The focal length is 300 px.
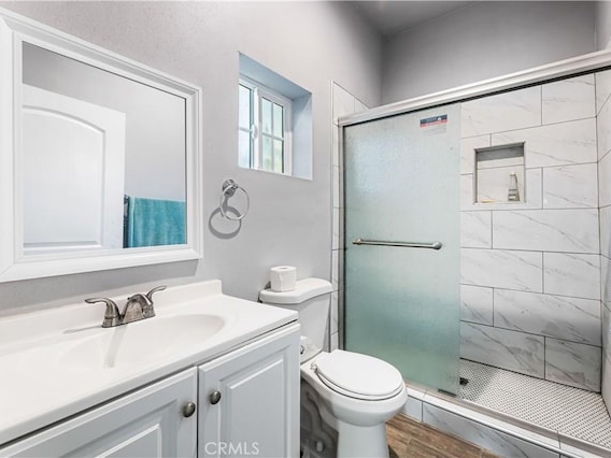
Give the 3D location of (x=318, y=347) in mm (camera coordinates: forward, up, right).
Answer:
(1618, -634, 72)

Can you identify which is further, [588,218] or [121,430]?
[588,218]

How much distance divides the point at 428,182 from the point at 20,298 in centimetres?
180

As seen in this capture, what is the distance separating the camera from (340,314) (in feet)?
7.06

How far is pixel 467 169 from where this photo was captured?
2.32 metres

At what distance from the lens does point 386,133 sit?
193 cm

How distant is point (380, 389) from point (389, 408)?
0.23 ft

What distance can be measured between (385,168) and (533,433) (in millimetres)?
1558

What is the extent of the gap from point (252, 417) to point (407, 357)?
4.14 ft

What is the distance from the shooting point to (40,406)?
0.54m

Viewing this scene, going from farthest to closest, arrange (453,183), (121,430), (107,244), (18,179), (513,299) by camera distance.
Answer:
(513,299) → (453,183) → (107,244) → (18,179) → (121,430)

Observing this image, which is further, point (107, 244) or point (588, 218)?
point (588, 218)

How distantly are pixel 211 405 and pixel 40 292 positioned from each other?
59 centimetres

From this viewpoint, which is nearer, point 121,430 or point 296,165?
point 121,430

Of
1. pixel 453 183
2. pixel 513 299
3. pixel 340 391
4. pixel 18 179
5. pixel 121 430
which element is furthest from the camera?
pixel 513 299

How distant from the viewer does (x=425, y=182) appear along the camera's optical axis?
1754 mm

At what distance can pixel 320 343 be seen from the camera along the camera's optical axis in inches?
65.2

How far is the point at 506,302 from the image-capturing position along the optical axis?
2.18 meters

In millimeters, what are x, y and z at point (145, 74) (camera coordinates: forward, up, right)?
(1124, 567, -587)

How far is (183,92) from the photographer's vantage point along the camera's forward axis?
4.06 ft

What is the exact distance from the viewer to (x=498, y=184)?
225cm

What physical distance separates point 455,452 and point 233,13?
2.35m

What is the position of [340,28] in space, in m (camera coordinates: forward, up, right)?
(2.14, 1.42, 0.25)
